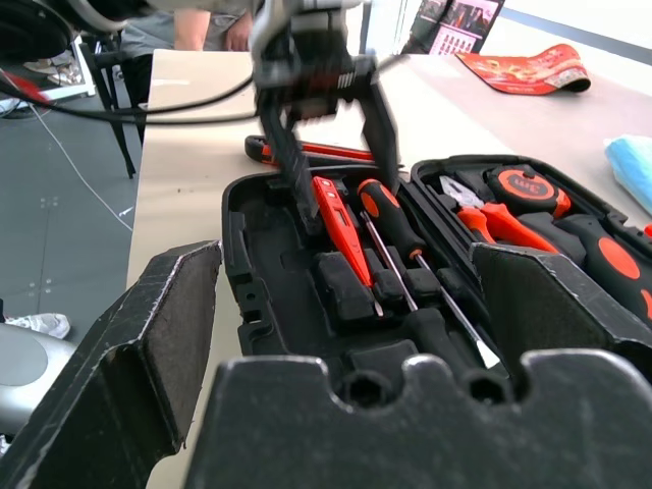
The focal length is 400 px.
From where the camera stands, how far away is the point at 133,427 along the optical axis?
0.061m

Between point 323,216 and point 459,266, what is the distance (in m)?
0.095

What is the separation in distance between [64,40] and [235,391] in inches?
13.25

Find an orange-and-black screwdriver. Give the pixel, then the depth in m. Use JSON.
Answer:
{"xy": [393, 219], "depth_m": 0.281}

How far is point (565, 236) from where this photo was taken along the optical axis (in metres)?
0.282

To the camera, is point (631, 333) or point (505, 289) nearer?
point (631, 333)

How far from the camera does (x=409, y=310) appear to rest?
0.231 metres

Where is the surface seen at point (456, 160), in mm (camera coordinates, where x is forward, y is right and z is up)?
(352, 117, 69)

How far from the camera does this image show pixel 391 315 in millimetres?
228

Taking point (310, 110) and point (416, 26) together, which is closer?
point (310, 110)

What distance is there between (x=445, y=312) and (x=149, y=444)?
0.198 meters

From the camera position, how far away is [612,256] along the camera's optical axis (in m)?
0.264

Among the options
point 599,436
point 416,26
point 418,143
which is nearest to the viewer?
point 599,436

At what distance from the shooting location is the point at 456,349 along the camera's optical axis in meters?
0.208

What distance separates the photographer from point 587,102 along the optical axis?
611 mm

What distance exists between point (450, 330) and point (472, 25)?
0.978 m

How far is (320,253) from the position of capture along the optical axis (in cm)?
24.9

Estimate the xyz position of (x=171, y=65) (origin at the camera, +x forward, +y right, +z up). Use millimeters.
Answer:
(576, -216, 250)
